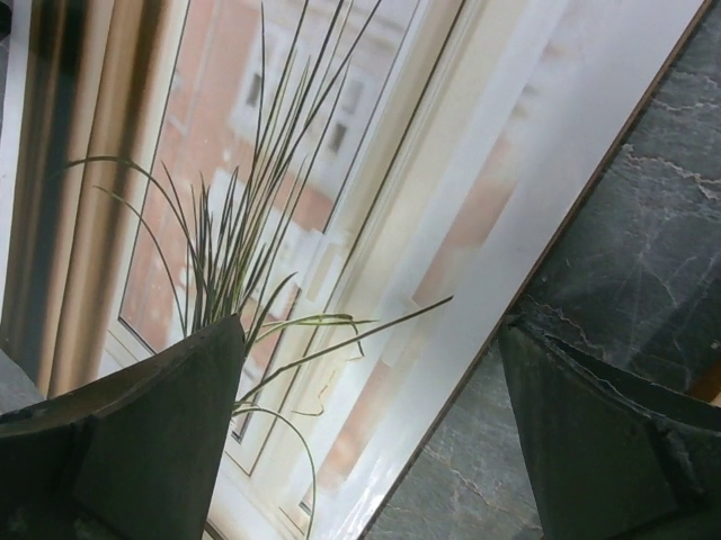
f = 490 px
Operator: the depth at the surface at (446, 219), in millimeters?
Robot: 157 mm
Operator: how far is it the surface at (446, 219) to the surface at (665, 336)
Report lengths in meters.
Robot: 0.071 m
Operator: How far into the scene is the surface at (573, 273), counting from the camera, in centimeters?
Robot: 13.9 cm
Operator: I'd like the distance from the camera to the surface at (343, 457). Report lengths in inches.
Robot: 7.9 in
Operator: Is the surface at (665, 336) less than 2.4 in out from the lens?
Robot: No
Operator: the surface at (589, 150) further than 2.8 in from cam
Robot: Yes
